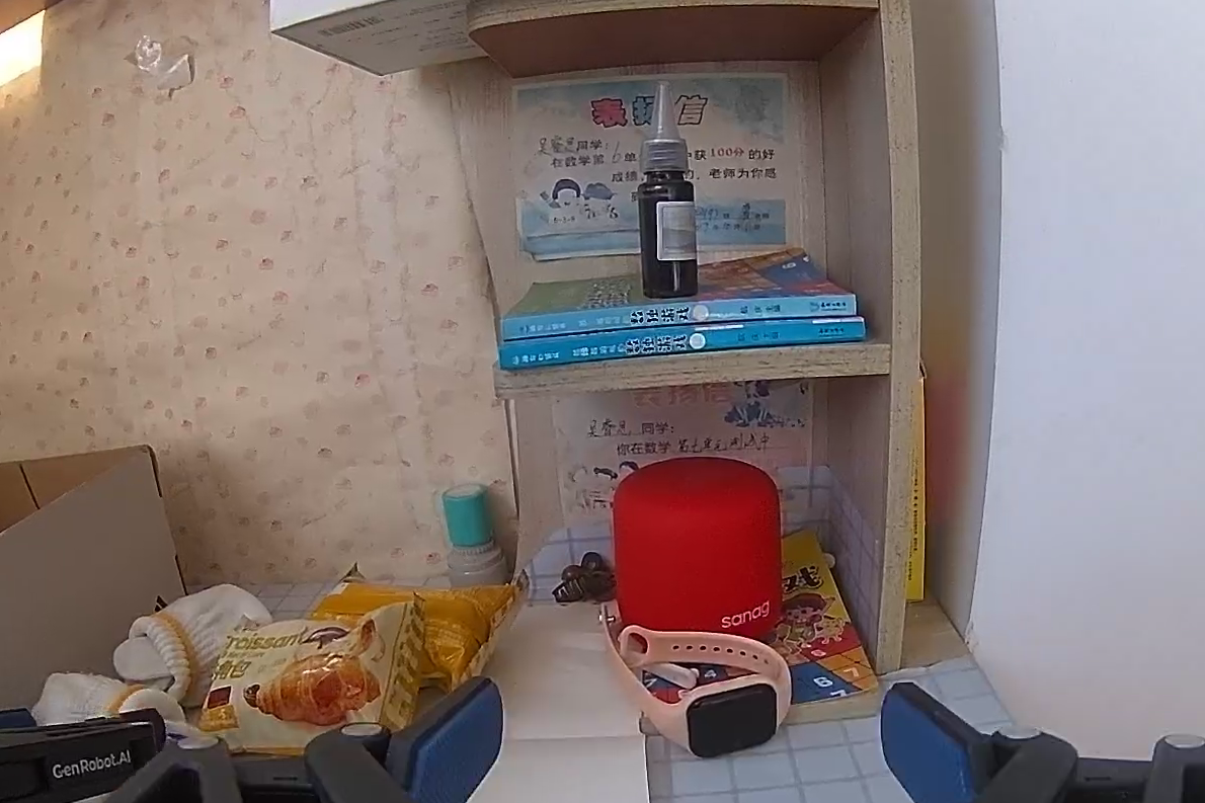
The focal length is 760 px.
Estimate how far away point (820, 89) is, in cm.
34.9
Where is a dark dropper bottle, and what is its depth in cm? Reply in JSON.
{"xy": [663, 196], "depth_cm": 29.3}
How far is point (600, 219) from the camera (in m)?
0.373
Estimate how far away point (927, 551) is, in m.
0.401
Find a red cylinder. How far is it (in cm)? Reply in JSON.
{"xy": [697, 526], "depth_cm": 31.9}
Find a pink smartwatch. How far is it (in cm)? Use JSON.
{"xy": [736, 713], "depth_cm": 29.3}
